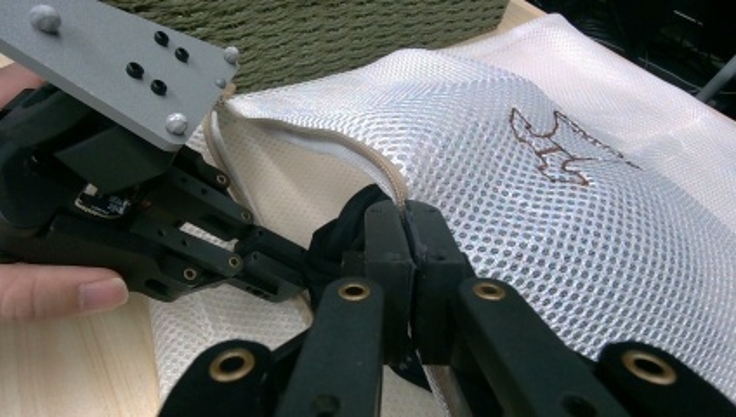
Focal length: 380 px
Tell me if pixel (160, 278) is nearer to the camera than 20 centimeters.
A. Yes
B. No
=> A.
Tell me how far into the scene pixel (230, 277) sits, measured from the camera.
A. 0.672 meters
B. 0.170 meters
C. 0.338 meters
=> B.
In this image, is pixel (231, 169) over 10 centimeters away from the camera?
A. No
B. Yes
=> B.
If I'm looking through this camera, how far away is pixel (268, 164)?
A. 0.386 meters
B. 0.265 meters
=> B.
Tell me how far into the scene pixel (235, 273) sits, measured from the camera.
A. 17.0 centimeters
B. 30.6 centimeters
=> A.
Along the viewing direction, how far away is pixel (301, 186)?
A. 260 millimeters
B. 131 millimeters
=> A.
